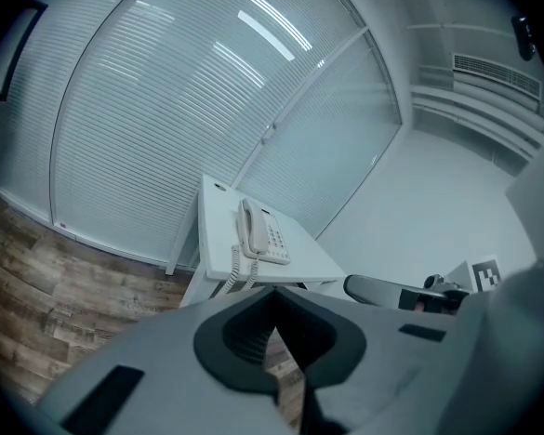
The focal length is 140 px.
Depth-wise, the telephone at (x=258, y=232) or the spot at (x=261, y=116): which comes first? telephone at (x=258, y=232)
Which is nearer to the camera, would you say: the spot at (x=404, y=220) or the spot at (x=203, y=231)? spot at (x=203, y=231)
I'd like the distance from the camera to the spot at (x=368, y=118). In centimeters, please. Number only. 89.6
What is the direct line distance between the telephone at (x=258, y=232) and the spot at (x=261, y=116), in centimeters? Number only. 64.8
